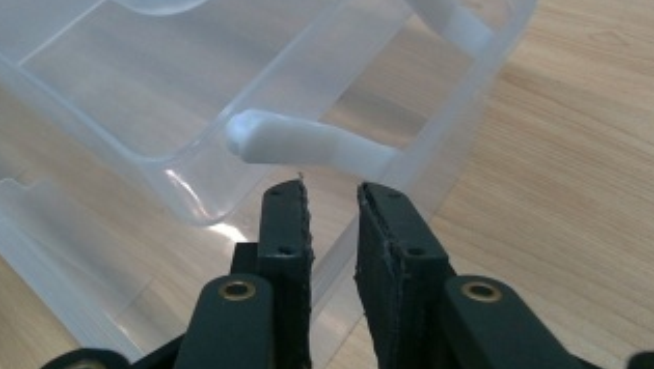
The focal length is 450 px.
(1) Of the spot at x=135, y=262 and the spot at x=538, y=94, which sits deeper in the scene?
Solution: the spot at x=538, y=94
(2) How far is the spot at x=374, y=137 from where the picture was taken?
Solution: about 25.4 cm
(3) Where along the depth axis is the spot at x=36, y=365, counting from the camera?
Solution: about 19.7 cm
